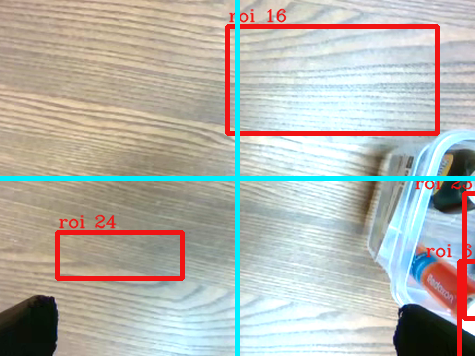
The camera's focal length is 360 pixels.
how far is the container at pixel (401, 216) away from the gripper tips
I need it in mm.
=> Around 210 mm to the container at pixel (401, 216).
